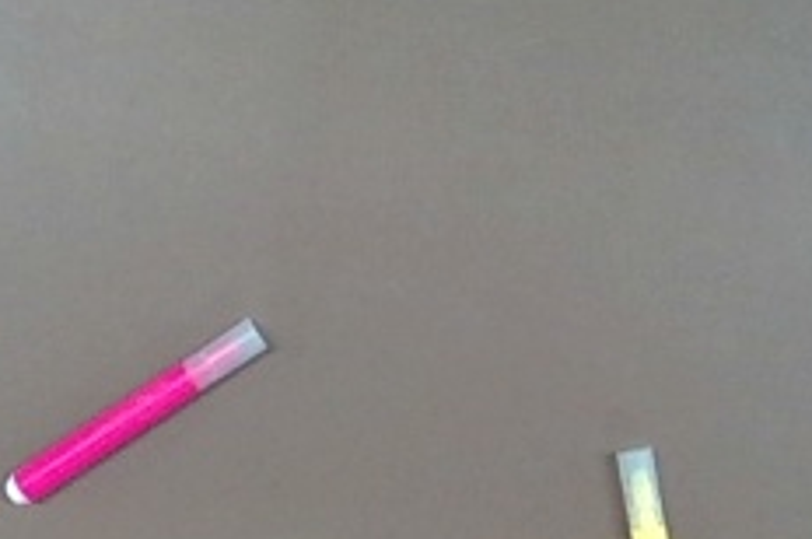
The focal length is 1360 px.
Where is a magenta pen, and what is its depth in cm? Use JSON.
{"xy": [211, 362], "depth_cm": 59.6}
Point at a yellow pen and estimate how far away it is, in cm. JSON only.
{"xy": [638, 463], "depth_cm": 60.1}
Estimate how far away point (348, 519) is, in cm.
61.1
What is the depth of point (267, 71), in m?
0.584
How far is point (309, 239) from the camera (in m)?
0.594
